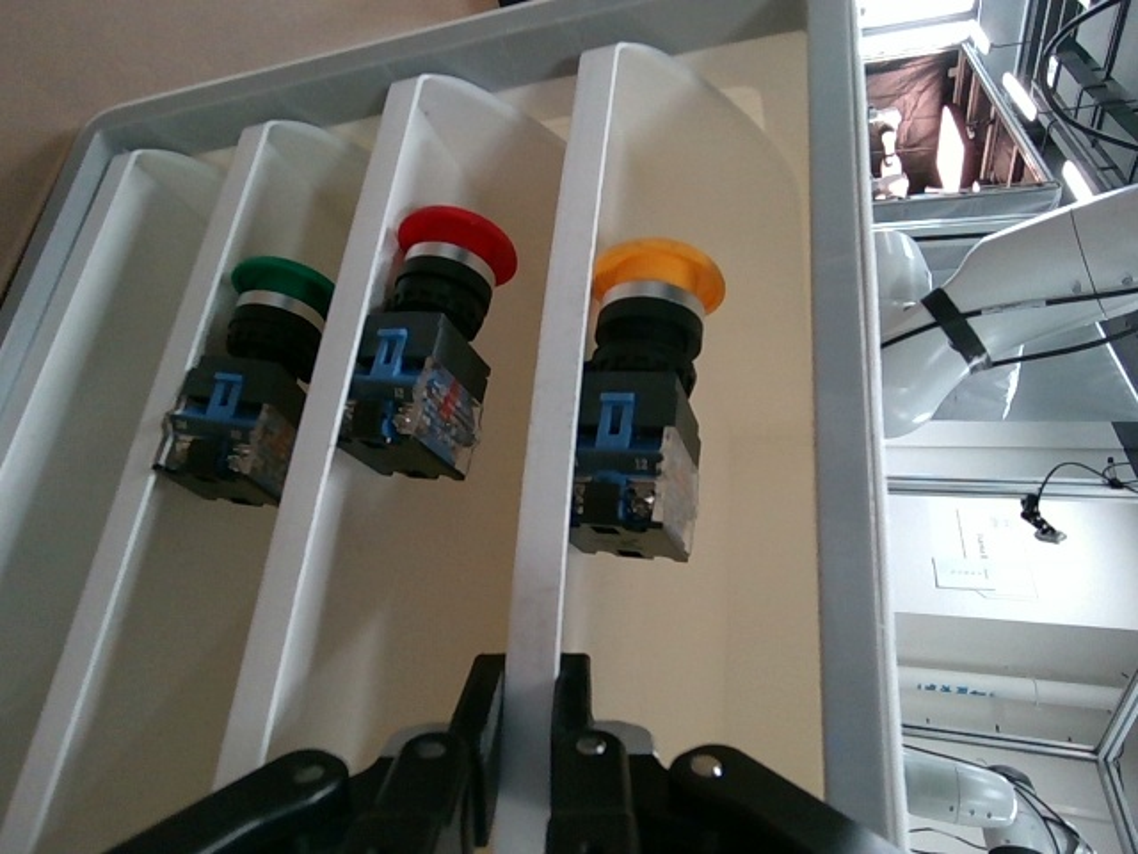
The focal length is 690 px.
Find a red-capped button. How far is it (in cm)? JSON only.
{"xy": [440, 223], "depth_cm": 20.4}
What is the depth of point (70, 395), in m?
0.24
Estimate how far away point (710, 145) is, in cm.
21.8
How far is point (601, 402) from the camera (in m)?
0.16
